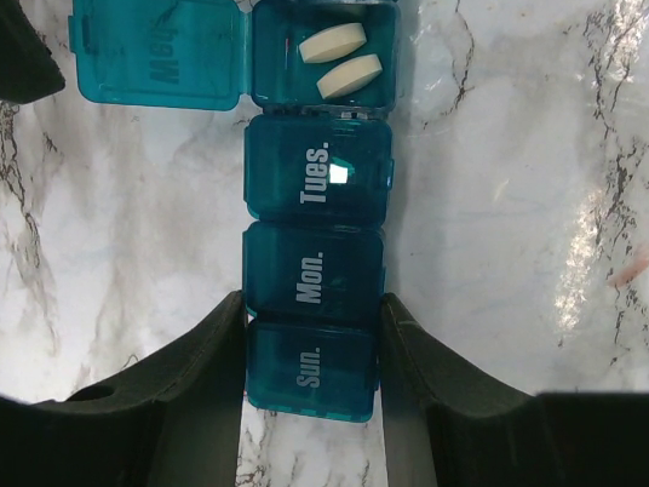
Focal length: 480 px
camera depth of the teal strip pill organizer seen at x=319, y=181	0.124 meters
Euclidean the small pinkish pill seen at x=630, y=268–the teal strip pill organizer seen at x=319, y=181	0.092 meters
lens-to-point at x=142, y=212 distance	0.168 meters
